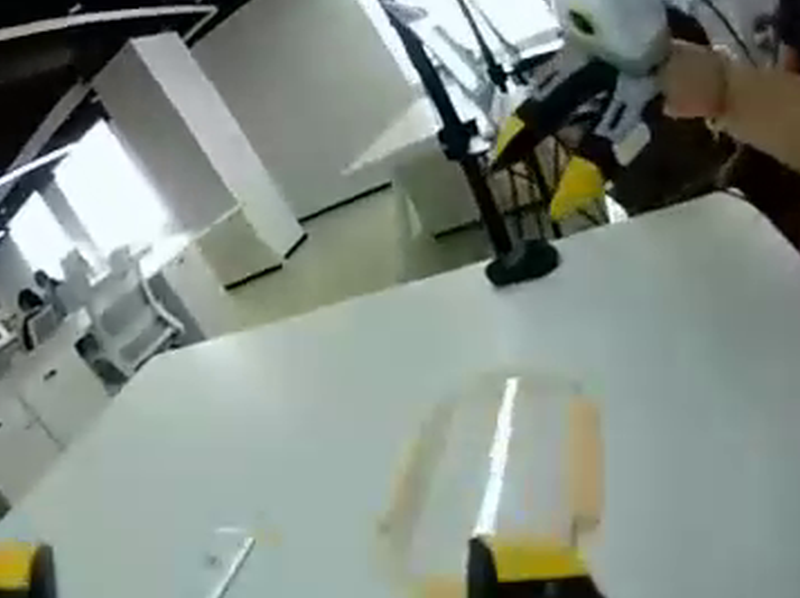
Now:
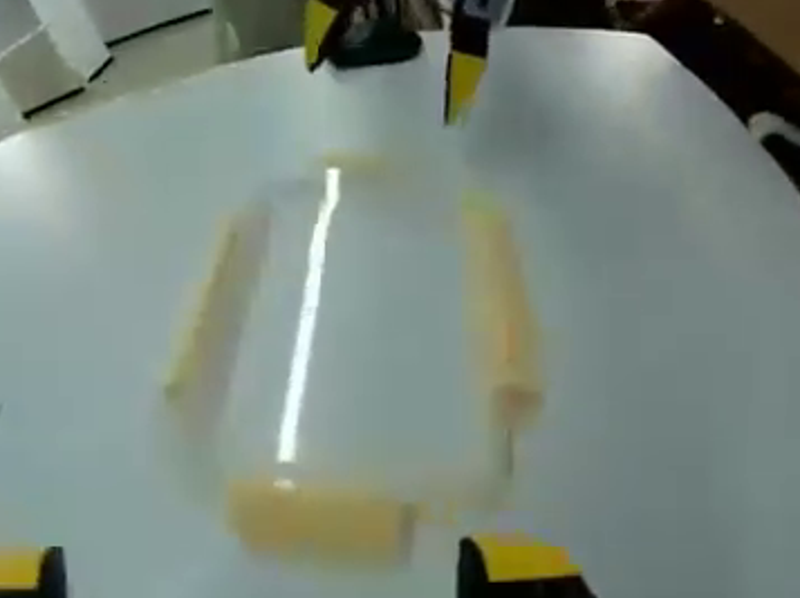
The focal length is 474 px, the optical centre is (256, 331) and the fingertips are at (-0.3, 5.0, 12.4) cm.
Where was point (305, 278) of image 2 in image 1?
[489, 451]
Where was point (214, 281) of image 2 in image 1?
[415, 451]
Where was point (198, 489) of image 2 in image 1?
[399, 590]
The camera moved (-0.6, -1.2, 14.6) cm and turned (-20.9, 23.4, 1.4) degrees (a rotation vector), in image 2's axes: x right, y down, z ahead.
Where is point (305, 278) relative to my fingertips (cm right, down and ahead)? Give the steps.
In image 1: (489, 451)
Lens distortion: too large to triangulate
Depth by eye ≈ 24.0 cm
Right of the camera = (x − centre x) × depth / focal length = (305 − 256) × 24.0 / 474 = 2.5 cm
Down from the camera = (y − centre y) × depth / focal length = (278 − 331) × 24.0 / 474 = -2.7 cm
Offset = (right, down, depth) − fingertips = (2.5, -2.7, 24.0) − (-0.3, 5.0, 12.4) = (2.8, -7.7, 11.6) cm
Would closing now pinch that exact spot? no
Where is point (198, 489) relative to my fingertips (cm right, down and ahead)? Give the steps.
In image 1: (399, 590)
Lens distortion: too large to triangulate
Depth by eye ≈ 18.7 cm
Right of the camera ≈ -2.4 cm
Down from the camera ≈ 6.5 cm
Offset = (right, down, depth) − fingertips = (-2.4, 6.5, 18.7) − (-0.3, 5.0, 12.4) = (-2.1, 1.5, 6.3) cm
Would closing now pinch that exact spot? no
